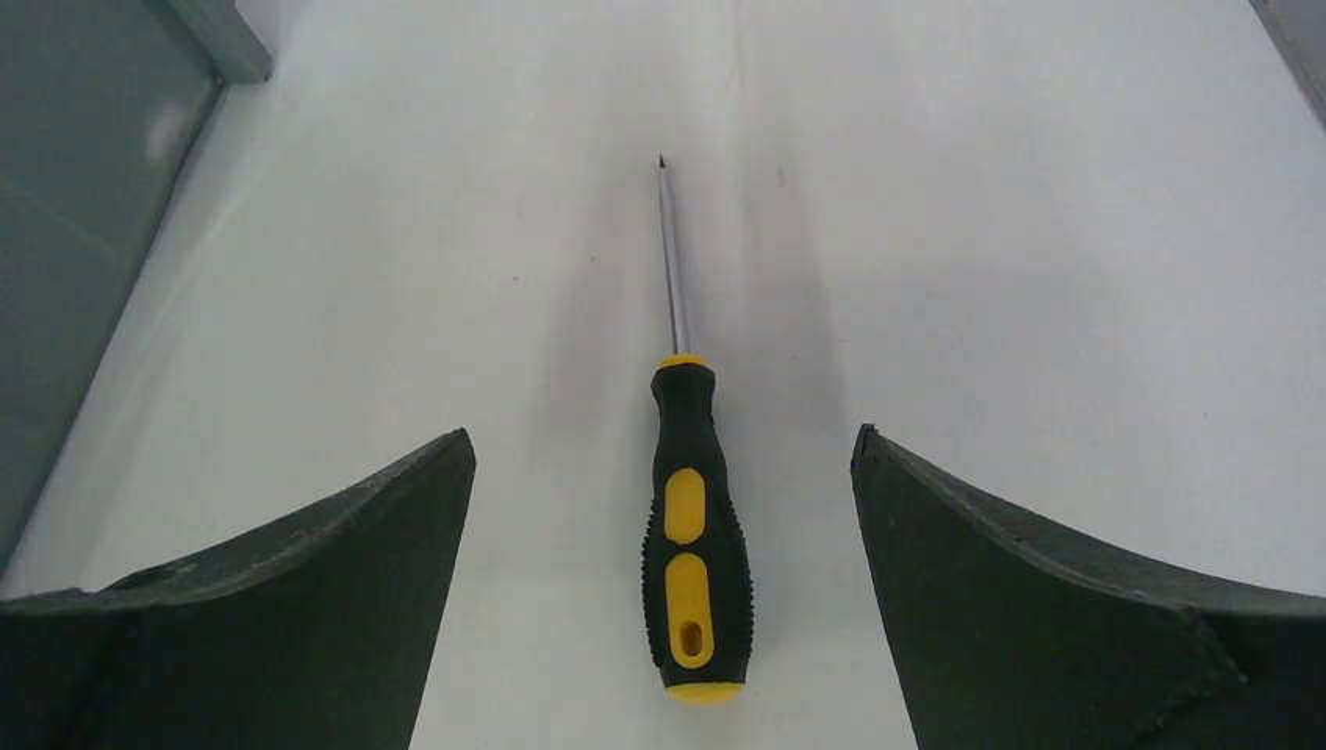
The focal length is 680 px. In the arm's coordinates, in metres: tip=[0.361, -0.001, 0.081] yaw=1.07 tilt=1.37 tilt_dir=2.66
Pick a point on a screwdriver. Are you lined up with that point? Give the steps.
Screwdriver: pixel (698, 569)
Spot straight below the gripper: (680, 507)
Gap right in the picture: about 0.005 m
Gap up in the picture: about -0.018 m
Picture right, in the arm's axes = (cos(yaw), sin(yaw)) = (cos(1.07), sin(1.07)) = (0.480, 0.877)
Picture up, in the arm's axes = (-sin(yaw), cos(yaw)) = (-0.877, 0.480)
Move = gap right * picture right + gap up * picture up = 0.005 * (0.480, 0.877) + (-0.018) * (-0.877, 0.480) = (0.018, -0.004) m
Goal = tip + move = (0.361, -0.001) + (0.018, -0.004) = (0.379, -0.005) m
Length of the move = sqrt(0.018^2 + (-0.004)^2) = 0.018 m
Lined up (within 0.02 m)? 0.018 < 0.02, so yes
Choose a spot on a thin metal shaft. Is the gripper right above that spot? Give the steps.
Thin metal shaft: pixel (665, 188)
Spot straight below the gripper: (680, 507)
Gap right in the picture: about -0.006 m
Gap up in the picture: about 0.137 m
Picture right, in the arm's axes = (cos(yaw), sin(yaw)) = (cos(1.07), sin(1.07)) = (0.480, 0.877)
Picture up, in the arm's axes = (-sin(yaw), cos(yaw)) = (-0.877, 0.480)
Move = gap right * picture right + gap up * picture up = -0.006 * (0.480, 0.877) + 0.137 * (-0.877, 0.480) = (-0.123, 0.060) m
Goal = tip + move = (0.361, -0.001) + (-0.123, 0.060) = (0.238, 0.059) m
Length of the move = sqrt((-0.123)^2 + 0.060^2) = 0.137 m
Lined up (within 0.02 m)? 0.137 >= 0.02, so no
